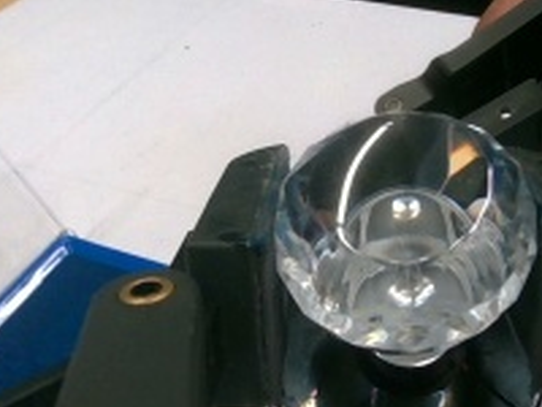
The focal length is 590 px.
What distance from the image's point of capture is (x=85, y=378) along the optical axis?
2.55 inches

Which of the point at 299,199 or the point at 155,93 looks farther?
the point at 155,93

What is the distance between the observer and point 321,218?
86mm

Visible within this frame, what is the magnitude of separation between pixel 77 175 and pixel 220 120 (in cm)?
9.0

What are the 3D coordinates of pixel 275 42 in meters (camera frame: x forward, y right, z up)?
(0.453, 0.005, 0.120)

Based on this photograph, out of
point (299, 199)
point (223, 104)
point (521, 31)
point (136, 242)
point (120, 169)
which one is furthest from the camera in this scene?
point (223, 104)

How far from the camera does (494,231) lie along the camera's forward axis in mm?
77

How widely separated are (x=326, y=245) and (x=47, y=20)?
0.47 meters

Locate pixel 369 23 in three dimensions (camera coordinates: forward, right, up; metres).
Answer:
(0.472, 0.080, 0.144)

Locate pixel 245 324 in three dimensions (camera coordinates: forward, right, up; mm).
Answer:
(83, -3, -17)

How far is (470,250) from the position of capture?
0.249 feet

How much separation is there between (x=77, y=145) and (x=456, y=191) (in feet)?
1.04

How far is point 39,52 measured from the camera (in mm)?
451

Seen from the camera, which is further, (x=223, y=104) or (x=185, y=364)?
(x=223, y=104)

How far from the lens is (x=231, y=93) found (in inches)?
15.80

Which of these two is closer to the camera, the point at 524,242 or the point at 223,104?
the point at 524,242

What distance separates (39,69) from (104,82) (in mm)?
51

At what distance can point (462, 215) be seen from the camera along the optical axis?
0.261ft

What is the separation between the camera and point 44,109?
0.40 meters

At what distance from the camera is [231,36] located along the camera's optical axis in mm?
462

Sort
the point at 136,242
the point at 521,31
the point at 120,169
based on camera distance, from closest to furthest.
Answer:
1. the point at 521,31
2. the point at 136,242
3. the point at 120,169

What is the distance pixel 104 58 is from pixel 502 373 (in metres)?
0.40

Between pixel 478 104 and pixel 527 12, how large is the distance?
0.03 metres
